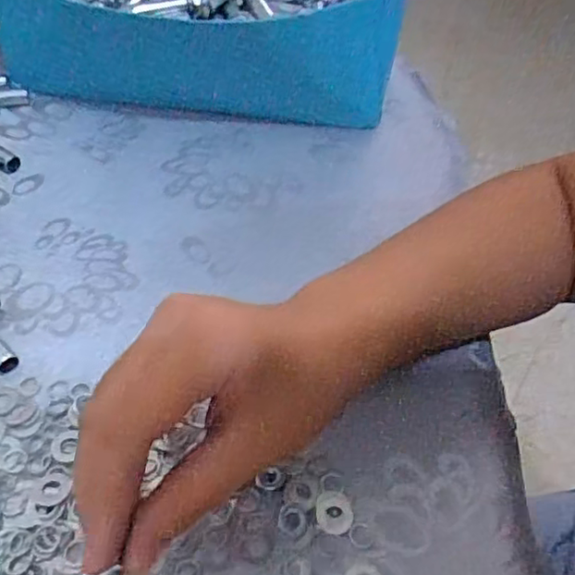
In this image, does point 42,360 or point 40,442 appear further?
point 42,360

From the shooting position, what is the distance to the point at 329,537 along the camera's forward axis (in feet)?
0.895

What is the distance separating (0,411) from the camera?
1.010ft

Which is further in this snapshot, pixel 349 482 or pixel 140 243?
pixel 140 243

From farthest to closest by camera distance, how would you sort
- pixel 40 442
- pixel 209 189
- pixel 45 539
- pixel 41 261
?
pixel 209 189
pixel 41 261
pixel 40 442
pixel 45 539

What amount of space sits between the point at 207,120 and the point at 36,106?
125mm

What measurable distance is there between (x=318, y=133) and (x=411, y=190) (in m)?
0.082

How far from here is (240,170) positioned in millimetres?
432

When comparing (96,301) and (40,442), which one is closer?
(40,442)

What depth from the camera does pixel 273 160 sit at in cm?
44.1

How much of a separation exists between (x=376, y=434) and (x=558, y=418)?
99.9 cm

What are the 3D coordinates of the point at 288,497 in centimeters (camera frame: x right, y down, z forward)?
(0.1, 9.4, 28.3)

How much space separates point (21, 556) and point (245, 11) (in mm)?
383

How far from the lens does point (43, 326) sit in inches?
13.57

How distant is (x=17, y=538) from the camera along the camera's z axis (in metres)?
0.268

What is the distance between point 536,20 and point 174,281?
1.149 ft

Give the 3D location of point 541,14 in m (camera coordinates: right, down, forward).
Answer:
(0.194, -0.209, 0.491)

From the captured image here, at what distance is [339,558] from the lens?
0.267m

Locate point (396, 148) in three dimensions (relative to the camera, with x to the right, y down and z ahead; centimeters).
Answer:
(8.1, -10.3, 47.4)

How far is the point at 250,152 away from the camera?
1.467 feet

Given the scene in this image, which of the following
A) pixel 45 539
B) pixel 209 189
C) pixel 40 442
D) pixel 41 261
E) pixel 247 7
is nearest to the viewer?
pixel 45 539

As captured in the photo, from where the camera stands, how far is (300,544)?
0.889 ft

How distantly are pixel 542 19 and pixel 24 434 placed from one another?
0.466 metres
